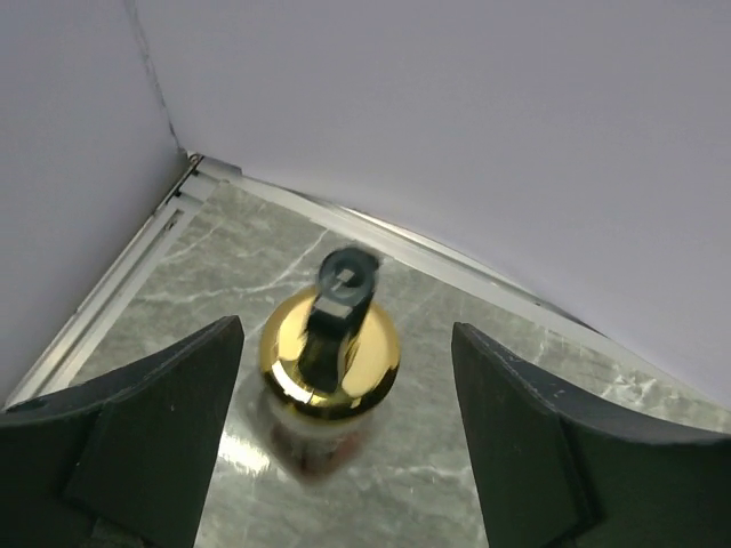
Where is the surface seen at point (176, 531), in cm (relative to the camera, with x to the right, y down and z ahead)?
(-4.3, 5.8, 10.1)

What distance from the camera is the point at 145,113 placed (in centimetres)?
37.9

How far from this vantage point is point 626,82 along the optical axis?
223 millimetres

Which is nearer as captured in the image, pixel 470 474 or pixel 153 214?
pixel 470 474

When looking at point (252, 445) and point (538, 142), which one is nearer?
point (538, 142)

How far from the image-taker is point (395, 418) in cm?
36.0

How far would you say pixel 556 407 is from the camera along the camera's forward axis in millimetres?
78

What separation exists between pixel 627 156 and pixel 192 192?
368 mm

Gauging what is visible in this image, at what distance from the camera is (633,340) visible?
39.9 cm

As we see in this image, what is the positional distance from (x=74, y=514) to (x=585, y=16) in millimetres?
257

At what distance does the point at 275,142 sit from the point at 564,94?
0.240m

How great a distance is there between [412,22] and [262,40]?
114 mm

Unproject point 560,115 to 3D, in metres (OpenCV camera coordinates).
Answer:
(0.112, -0.092, 0.253)

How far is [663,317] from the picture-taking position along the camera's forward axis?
0.358 metres

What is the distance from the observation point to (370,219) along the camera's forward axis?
0.432 m

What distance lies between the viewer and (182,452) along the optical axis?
103 mm

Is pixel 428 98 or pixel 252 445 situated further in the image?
pixel 252 445
